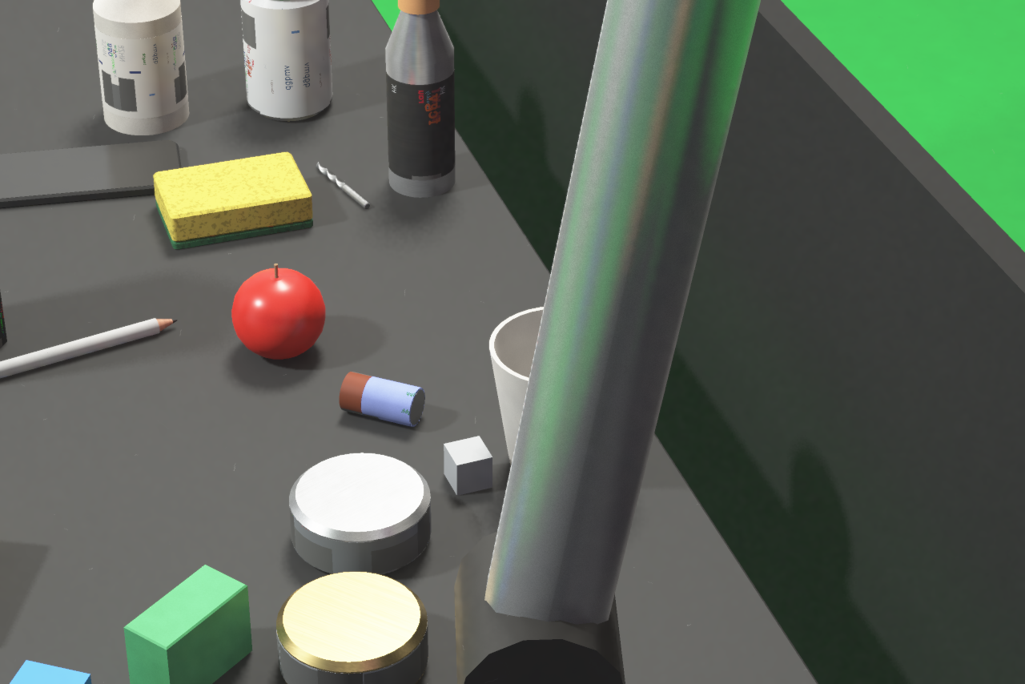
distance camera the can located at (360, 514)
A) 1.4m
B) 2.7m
A

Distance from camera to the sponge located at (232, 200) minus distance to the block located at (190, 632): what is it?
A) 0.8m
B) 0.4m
B

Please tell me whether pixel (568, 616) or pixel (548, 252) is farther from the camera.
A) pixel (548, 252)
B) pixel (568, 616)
A

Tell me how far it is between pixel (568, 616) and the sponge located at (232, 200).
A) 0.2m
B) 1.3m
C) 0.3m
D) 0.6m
D

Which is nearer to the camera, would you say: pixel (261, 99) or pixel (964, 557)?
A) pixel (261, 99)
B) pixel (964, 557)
B

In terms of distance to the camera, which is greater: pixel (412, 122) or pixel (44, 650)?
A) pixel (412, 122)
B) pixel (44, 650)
A

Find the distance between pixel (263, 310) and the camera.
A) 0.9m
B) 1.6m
B

